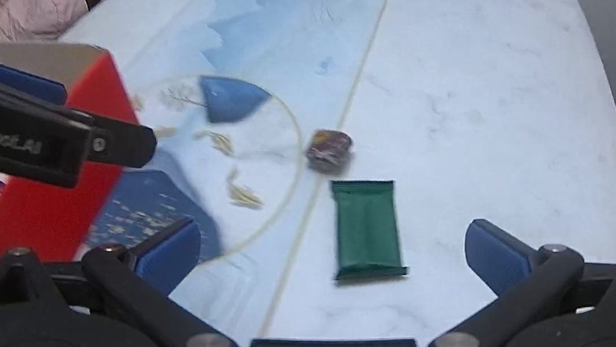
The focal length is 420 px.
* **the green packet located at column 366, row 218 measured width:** 4.6 centimetres
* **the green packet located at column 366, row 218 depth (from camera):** 32.2 centimetres
